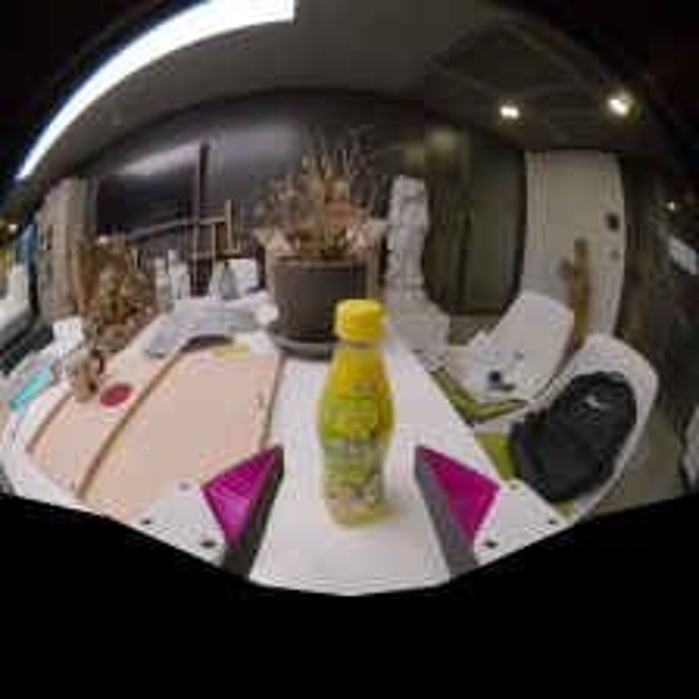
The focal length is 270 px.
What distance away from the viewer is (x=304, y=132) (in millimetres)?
2018

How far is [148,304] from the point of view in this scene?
86.3 cm

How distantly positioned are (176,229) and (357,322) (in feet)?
9.549

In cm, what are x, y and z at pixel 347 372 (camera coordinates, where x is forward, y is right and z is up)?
(18.5, -0.1, -1.6)

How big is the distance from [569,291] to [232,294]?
3314mm

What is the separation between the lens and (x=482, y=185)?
105.28 inches

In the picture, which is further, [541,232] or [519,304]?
[541,232]

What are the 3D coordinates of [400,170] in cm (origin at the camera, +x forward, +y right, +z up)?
(234.2, 52.6, 184.3)

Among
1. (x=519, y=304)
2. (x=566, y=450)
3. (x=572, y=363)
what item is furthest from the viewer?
(x=519, y=304)

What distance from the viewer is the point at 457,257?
300.8 centimetres

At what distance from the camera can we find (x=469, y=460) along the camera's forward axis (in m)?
0.329

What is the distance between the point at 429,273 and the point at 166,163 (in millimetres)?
3222

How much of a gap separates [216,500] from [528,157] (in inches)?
183.02

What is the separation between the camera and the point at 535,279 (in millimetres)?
3116

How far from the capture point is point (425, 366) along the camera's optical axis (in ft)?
3.802

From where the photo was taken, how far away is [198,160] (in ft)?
6.037

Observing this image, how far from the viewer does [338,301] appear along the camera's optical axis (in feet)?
1.882

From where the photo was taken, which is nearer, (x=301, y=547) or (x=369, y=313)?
(x=369, y=313)

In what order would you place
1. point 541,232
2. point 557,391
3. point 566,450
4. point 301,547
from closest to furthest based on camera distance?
point 301,547, point 566,450, point 557,391, point 541,232

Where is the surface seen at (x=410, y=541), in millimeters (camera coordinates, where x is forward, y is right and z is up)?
(226, 63, -200)

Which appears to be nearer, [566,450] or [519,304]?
[566,450]

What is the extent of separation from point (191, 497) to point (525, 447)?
2.719 ft

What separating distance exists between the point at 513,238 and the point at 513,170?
105.2 cm
